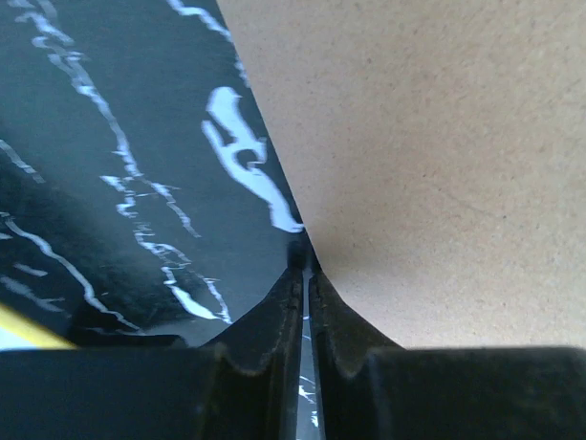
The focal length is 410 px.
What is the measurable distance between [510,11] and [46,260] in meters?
0.167

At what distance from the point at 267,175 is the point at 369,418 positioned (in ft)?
0.293

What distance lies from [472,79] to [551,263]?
0.218 feet

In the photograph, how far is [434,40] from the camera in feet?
0.259

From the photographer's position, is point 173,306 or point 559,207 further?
point 173,306

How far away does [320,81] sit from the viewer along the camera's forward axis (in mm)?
90

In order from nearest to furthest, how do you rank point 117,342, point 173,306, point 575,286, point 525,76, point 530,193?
point 525,76, point 530,193, point 575,286, point 173,306, point 117,342

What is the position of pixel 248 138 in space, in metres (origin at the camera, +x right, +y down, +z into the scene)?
(-0.011, -0.021, 0.105)

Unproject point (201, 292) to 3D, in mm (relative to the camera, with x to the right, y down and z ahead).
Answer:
(-36, 28, 165)

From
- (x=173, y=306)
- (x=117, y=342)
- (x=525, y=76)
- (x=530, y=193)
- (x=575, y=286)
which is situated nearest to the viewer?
(x=525, y=76)

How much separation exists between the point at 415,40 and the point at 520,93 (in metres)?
0.025

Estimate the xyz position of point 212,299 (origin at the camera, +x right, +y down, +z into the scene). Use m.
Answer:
(-0.032, 0.032, 0.169)

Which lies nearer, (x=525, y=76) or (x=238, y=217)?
(x=525, y=76)

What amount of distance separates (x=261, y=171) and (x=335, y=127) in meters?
0.025

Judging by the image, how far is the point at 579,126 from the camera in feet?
0.282

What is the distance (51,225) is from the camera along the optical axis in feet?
0.466

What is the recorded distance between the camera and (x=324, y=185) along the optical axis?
11.3 centimetres

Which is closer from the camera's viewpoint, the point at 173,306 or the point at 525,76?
the point at 525,76

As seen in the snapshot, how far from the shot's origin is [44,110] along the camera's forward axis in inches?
4.16

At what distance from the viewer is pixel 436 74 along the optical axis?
0.084 metres

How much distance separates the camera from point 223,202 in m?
0.124

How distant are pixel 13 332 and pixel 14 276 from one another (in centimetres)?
3.8

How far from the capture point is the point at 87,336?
209mm
